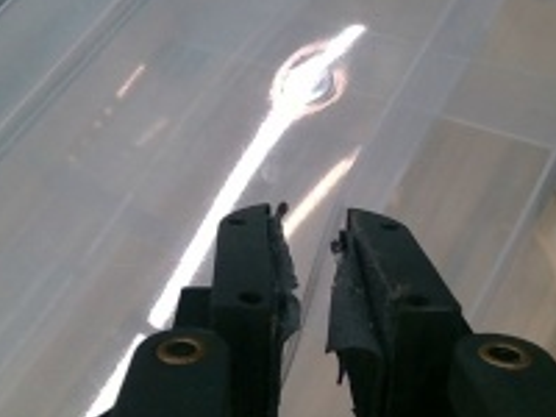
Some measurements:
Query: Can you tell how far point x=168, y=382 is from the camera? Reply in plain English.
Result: I'd say 6.5 centimeters.
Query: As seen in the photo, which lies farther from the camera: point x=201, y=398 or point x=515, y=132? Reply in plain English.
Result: I'd go with point x=515, y=132.
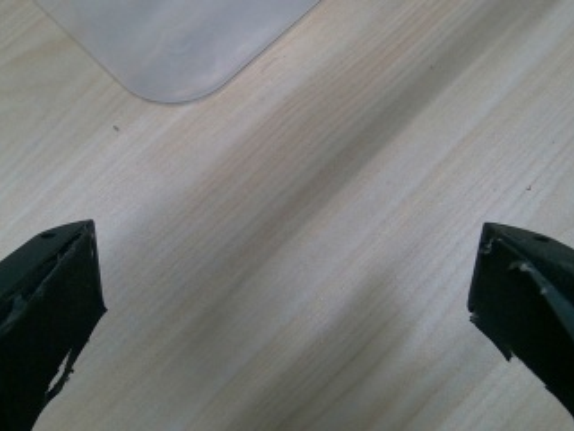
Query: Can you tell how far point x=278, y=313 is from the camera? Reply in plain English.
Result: I'd say 12.8 centimeters.
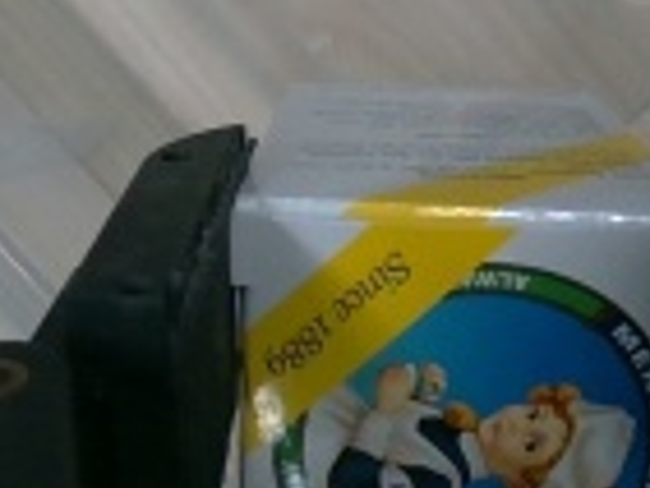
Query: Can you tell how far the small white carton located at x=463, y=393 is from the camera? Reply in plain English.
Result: I'd say 8.5 centimeters.
